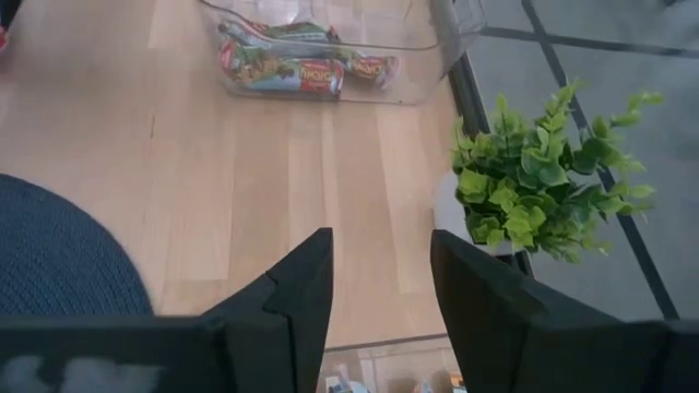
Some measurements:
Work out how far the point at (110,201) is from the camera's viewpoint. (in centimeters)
28.4 cm
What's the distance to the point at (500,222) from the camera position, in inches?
9.2 in
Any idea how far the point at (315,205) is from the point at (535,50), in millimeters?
2048 mm
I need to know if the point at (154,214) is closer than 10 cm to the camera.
no
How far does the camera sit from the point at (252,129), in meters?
0.341 m
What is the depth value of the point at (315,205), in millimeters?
319 mm
